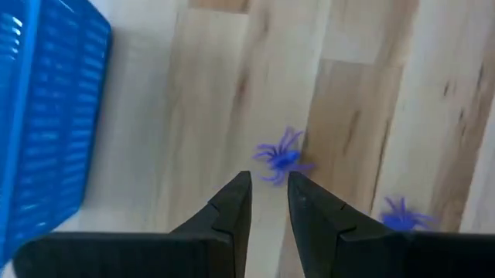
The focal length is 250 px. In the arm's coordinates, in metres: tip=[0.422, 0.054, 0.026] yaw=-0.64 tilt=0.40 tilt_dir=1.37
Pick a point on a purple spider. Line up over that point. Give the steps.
Purple spider: pixel (282, 157)
Going straight down, the gripper lands at: (277, 175)
Gap right in the image ≈ 0.003 m
Gap up in the image ≈ 0.011 m
Image right, in the arm's axes = (cos(yaw), sin(yaw)) = (cos(-0.64), sin(-0.64)) = (0.802, -0.597)
Image up, in the arm's axes = (-sin(yaw), cos(yaw)) = (0.597, 0.802)
Move = gap right × image right + gap up × image up = 0.003 × (0.802, -0.597) + 0.011 × (0.597, 0.802) = (0.009, 0.007) m
Target = tip + move = (0.422, 0.054) + (0.009, 0.007) = (0.431, 0.061) m
Length of the move = √(0.009² + 0.007²) = 0.011 m
Lined up already (within 0.02 m)? 0.011 < 0.02, so yes
